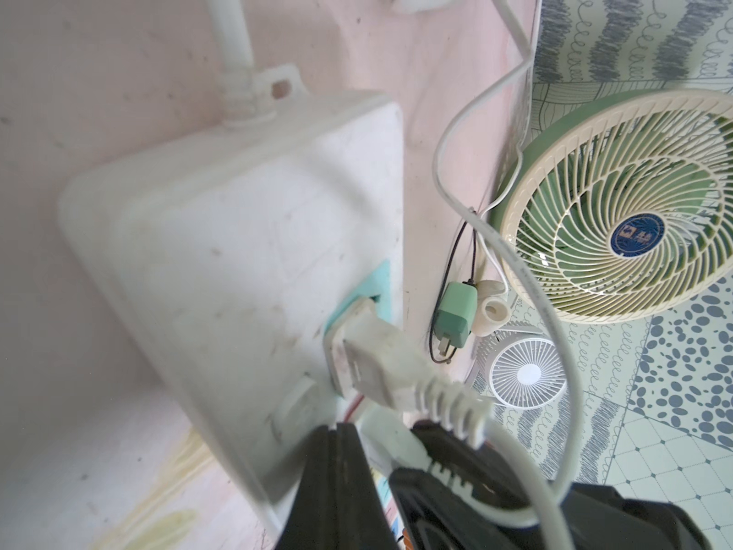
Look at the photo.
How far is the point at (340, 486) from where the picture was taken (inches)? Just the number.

2.8

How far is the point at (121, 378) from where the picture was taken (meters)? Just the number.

0.065

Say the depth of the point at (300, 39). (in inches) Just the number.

3.1

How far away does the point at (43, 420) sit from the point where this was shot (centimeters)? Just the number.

5.5

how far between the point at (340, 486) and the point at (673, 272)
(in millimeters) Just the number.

433

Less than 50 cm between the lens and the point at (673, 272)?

yep

